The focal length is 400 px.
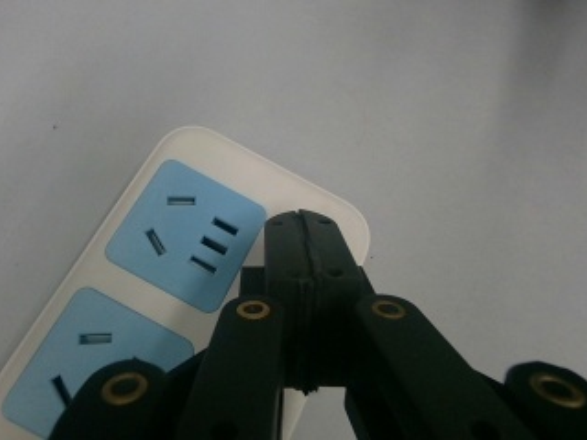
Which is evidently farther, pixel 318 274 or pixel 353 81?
pixel 353 81

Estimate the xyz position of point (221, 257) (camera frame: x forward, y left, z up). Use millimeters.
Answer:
(107, 20, -10)

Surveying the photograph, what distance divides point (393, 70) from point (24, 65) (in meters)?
0.15

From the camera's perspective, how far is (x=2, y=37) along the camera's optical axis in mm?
143

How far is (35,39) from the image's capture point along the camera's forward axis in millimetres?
145

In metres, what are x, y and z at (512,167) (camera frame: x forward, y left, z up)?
(0.173, -0.090, 0.022)

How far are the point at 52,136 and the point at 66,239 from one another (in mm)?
39

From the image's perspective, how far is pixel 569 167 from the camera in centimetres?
17.9

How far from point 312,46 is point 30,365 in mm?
153

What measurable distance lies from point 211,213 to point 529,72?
0.17 metres

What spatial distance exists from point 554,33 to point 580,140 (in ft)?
0.19

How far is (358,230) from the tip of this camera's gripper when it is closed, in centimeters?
1.9

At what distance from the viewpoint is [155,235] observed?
0.10m

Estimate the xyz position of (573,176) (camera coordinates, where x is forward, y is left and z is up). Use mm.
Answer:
(178, -118, 18)

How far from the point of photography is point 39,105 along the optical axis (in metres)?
0.14

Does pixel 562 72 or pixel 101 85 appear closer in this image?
pixel 101 85

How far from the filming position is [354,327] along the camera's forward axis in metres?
0.07

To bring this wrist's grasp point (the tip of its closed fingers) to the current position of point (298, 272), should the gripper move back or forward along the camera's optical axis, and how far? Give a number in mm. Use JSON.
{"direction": "back", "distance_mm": 35}

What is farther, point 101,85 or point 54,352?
point 101,85

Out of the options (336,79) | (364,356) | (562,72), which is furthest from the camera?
(562,72)

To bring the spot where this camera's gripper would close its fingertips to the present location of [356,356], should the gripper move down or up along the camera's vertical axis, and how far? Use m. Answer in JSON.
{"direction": "down", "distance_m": 0.017}

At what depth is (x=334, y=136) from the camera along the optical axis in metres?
0.16

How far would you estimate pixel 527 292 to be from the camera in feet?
0.51

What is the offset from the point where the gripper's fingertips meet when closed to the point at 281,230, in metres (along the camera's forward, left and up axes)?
(-0.018, 0.004, 0.004)

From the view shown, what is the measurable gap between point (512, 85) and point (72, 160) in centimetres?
18.9

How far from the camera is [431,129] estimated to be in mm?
170

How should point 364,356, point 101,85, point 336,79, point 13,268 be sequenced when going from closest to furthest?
point 364,356 → point 13,268 → point 101,85 → point 336,79
